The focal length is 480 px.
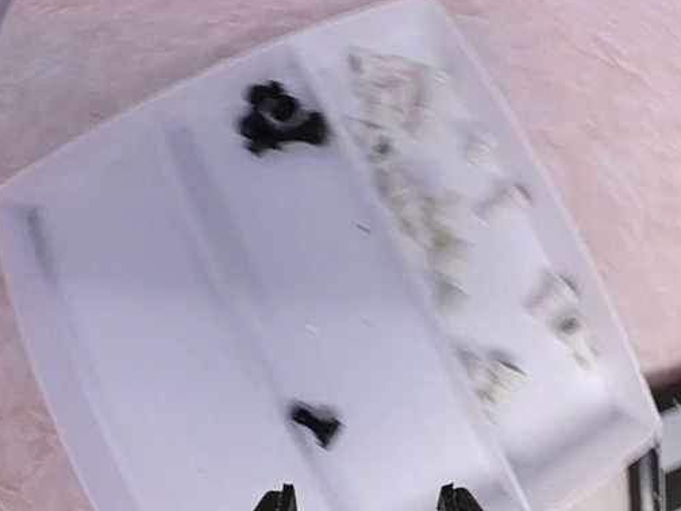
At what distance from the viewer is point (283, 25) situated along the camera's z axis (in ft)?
0.880

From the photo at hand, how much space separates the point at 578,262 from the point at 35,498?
0.326 metres

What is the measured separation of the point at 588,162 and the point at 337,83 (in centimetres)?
15.5

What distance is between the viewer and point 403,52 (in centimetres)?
26.2

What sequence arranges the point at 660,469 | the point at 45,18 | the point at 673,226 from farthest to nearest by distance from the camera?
the point at 45,18 → the point at 673,226 → the point at 660,469

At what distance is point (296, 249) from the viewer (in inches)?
9.46

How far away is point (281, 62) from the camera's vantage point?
0.257 metres

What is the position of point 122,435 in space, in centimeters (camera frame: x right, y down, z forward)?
(-11.5, 9.3, 22.1)

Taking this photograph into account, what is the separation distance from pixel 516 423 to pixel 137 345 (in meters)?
0.200

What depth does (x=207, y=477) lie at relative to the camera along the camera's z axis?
218mm

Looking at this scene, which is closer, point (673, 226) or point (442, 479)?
point (442, 479)

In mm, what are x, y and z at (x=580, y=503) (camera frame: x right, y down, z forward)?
(133, 137, 217)

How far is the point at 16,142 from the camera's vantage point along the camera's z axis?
0.832 feet

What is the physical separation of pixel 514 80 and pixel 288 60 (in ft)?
0.441

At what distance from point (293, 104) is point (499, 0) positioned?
0.159 meters

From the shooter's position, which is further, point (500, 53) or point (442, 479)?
point (500, 53)

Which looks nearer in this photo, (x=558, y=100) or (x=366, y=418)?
(x=366, y=418)

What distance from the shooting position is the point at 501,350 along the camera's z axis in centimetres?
23.1

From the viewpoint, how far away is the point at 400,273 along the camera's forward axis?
238mm

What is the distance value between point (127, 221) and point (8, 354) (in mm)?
110

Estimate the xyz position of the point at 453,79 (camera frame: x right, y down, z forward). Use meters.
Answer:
(0.063, -0.100, 0.252)

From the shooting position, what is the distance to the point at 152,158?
0.249 metres

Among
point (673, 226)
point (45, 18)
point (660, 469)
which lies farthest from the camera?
point (45, 18)
